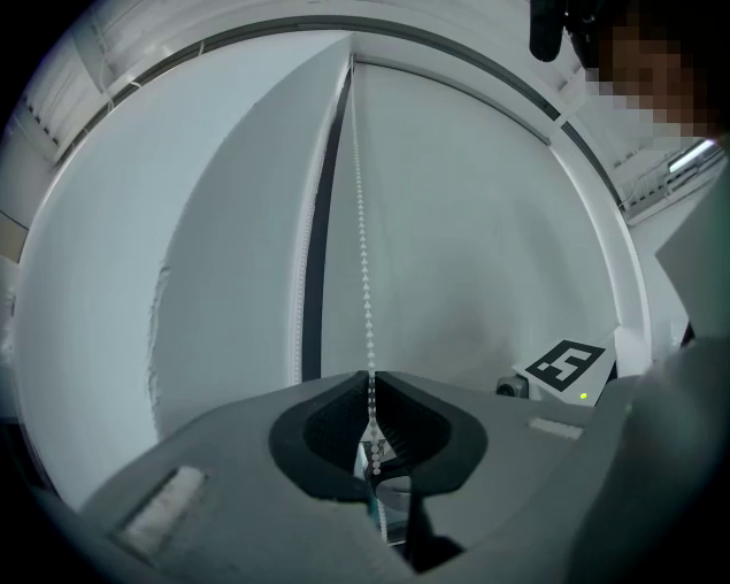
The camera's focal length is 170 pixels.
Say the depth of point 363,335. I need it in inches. It's about 8.9 in away.
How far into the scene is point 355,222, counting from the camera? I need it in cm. About 25.8 cm.
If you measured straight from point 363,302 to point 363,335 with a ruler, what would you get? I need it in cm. Roughly 4.3 cm in a straight line.
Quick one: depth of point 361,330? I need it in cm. 22.8 cm, roughly.
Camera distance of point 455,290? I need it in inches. The camera is 9.9 in from point 455,290.
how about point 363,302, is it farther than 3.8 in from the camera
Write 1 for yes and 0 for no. 1
